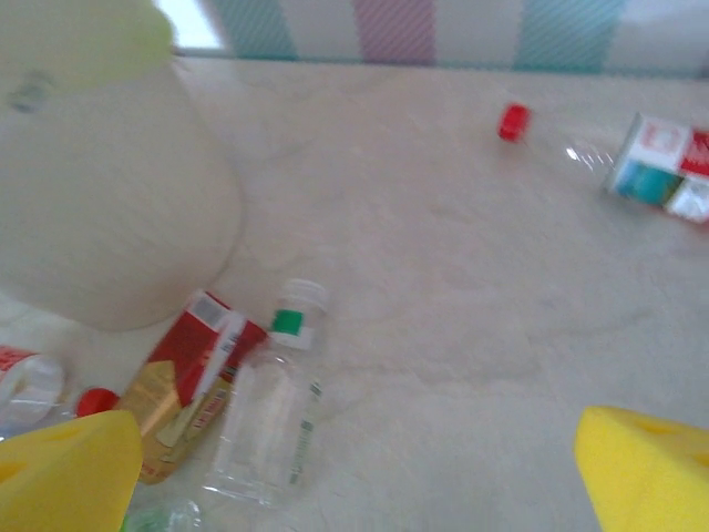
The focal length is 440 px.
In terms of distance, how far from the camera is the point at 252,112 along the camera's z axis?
0.510 metres

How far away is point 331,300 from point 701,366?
28.3cm

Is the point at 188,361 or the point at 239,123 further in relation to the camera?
the point at 239,123

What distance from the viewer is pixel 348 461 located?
328 mm

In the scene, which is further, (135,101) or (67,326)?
(67,326)

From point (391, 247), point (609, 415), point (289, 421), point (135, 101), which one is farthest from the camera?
point (391, 247)

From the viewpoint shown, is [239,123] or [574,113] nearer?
[574,113]

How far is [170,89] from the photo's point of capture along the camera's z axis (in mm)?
307

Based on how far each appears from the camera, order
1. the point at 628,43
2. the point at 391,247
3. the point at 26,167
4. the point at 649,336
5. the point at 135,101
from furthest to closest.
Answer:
1. the point at 628,43
2. the point at 391,247
3. the point at 649,336
4. the point at 135,101
5. the point at 26,167

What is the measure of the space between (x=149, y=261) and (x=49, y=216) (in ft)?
0.291

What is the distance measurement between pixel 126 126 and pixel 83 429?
238 mm

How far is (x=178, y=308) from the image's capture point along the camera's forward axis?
16.03 inches

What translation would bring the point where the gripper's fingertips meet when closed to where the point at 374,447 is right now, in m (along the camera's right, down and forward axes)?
(0.018, 0.101, 0.236)

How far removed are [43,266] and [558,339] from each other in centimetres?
37.3

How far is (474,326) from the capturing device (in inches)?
13.90

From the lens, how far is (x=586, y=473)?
90 mm

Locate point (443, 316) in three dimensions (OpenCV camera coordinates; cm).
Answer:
(7.8, 4.1, 36.2)

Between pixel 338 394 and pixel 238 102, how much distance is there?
0.367 meters

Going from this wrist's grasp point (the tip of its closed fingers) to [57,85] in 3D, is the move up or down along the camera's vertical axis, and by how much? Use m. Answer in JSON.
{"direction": "up", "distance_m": 0.127}

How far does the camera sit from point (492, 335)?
1.139 ft

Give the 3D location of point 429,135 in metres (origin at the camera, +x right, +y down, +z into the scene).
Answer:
(0.082, -0.135, 0.444)

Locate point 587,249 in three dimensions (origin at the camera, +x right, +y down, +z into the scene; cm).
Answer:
(19.9, -1.5, 36.2)

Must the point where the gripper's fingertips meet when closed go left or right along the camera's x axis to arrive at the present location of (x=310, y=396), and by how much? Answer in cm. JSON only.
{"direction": "left", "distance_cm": 3.0}

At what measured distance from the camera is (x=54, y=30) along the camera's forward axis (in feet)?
0.658

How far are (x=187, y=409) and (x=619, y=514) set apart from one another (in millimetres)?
293

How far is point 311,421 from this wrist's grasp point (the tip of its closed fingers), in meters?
0.246

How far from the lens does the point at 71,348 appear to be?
41.8cm
